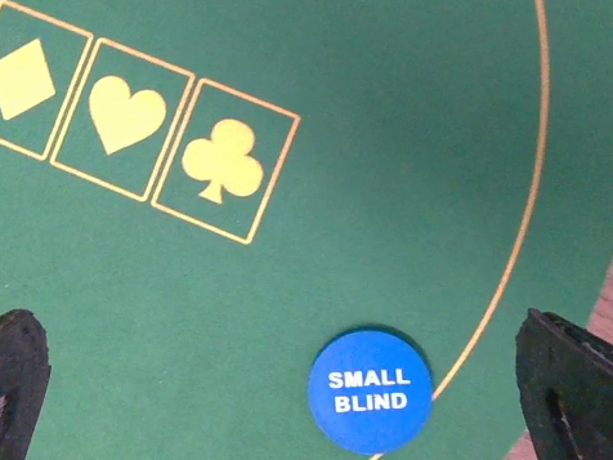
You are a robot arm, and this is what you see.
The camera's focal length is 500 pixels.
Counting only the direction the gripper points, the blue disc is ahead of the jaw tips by 7 centimeters.
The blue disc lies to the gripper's right.
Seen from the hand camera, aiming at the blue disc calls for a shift down.
